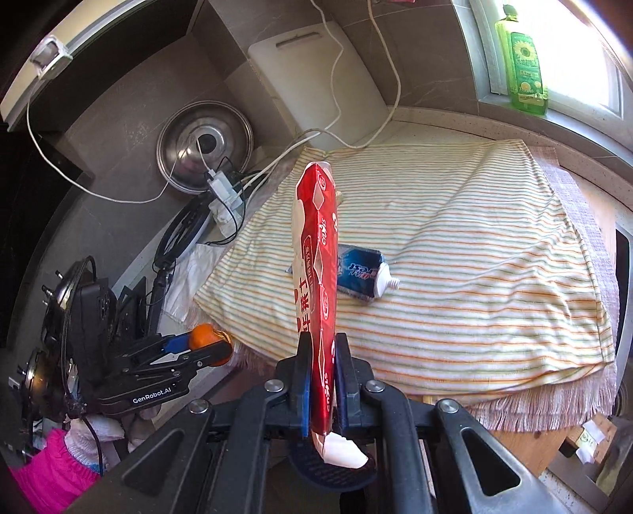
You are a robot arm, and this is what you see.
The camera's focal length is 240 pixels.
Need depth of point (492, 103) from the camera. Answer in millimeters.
Around 327 millimeters.
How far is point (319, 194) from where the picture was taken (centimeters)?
Around 11.1 centimeters.
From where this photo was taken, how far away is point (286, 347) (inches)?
Around 11.2 inches.
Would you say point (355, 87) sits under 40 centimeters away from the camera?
No.
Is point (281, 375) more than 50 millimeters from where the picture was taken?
Yes.
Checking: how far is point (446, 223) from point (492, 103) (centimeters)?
Around 38.1 centimeters.
